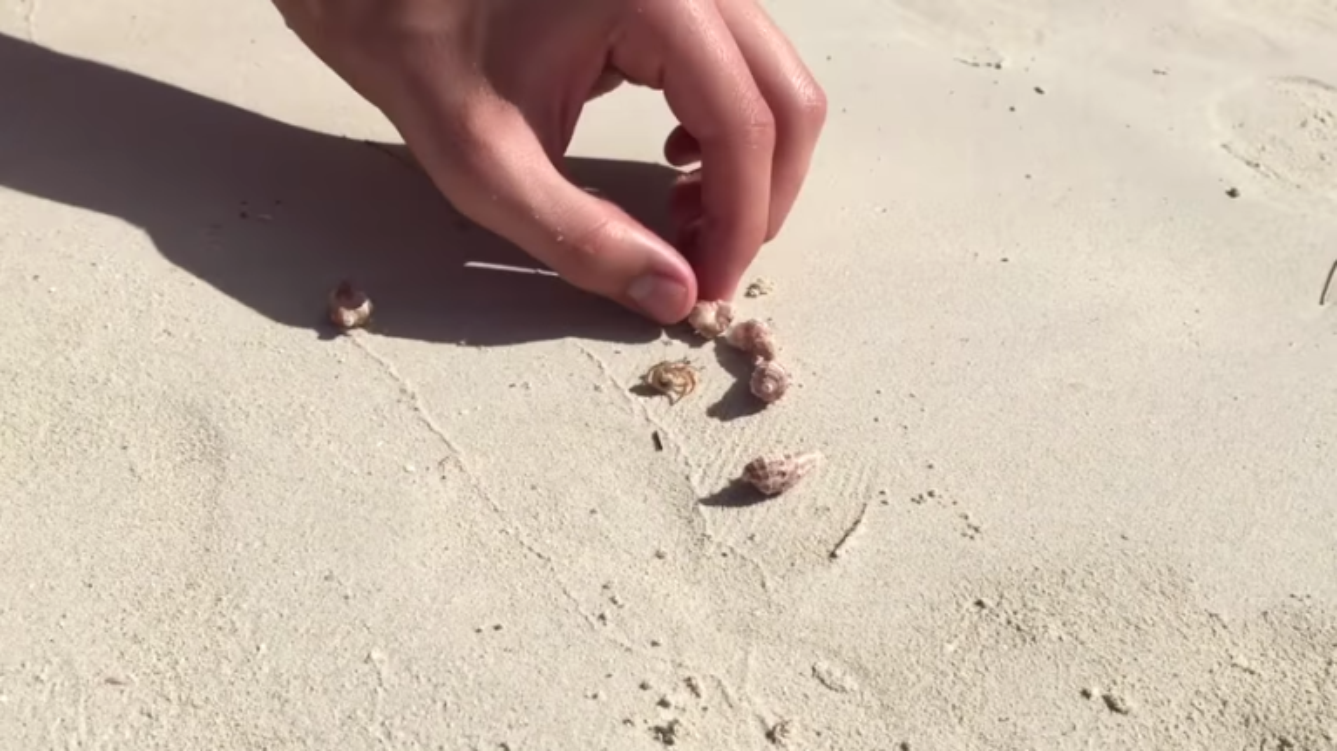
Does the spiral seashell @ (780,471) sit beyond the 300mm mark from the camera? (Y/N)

Y.

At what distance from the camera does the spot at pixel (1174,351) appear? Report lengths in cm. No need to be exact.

About 48cm from the camera.

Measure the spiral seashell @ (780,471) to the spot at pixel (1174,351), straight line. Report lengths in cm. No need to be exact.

It comes to 11cm.

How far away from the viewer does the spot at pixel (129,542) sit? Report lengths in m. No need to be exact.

Depth: 0.41m.

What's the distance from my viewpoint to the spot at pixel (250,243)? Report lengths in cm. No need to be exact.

It's roughly 48cm from the lens.

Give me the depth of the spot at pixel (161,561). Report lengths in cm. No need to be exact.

Somewhere near 40cm.

